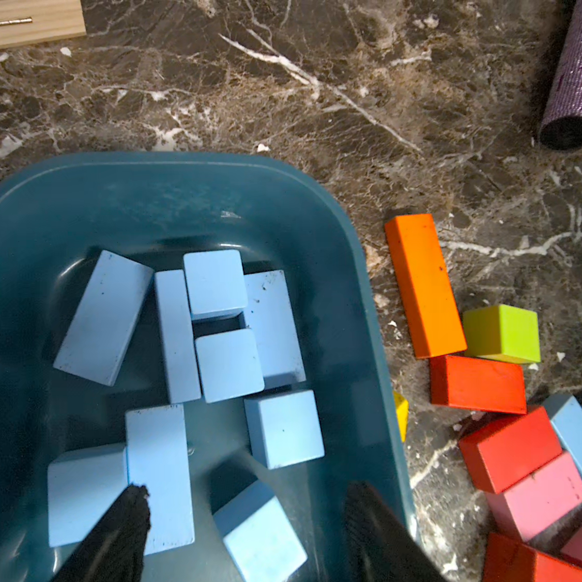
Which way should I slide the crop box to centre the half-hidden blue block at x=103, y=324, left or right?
left

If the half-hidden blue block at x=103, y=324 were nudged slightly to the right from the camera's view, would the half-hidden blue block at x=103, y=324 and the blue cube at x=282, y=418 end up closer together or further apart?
closer together

